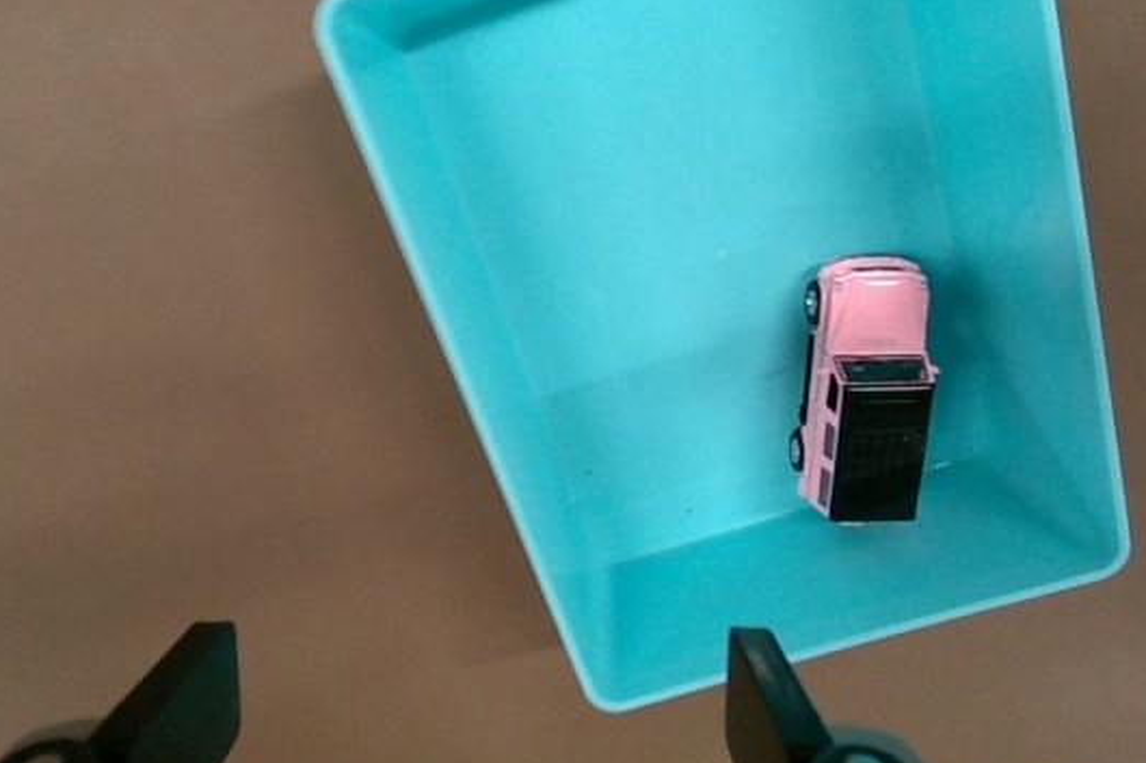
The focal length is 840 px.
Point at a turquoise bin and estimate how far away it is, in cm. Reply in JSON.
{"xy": [671, 208], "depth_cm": 40.2}
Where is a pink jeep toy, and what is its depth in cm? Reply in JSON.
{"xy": [865, 394], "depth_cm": 37.5}
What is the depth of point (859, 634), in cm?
36.2
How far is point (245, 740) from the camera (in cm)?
50.9
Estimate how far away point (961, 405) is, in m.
0.431
